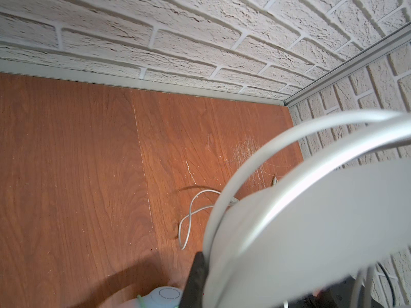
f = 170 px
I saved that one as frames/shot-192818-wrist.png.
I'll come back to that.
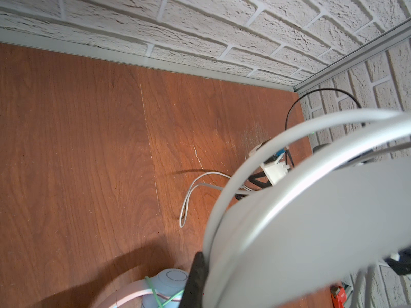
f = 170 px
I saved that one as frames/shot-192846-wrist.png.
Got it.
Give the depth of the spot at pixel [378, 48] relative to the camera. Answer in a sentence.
The spot at pixel [378, 48] lies at roughly 19.8 in from the camera.
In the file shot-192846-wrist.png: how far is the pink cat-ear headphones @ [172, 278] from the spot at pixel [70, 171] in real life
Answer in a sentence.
The real-world distance between the spot at pixel [70, 171] and the pink cat-ear headphones @ [172, 278] is approximately 8.5 in.
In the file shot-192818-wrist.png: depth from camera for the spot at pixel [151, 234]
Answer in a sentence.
The camera is separated from the spot at pixel [151, 234] by 12.5 in.
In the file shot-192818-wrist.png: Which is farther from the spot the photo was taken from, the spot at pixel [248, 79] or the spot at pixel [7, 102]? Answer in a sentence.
Comparing how far the spot at pixel [248, 79] and the spot at pixel [7, 102] are from the camera, the farther is the spot at pixel [248, 79].
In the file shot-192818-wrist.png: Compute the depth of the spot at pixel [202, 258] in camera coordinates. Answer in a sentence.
Seen from the camera, the spot at pixel [202, 258] lies at a depth of 3.4 in.
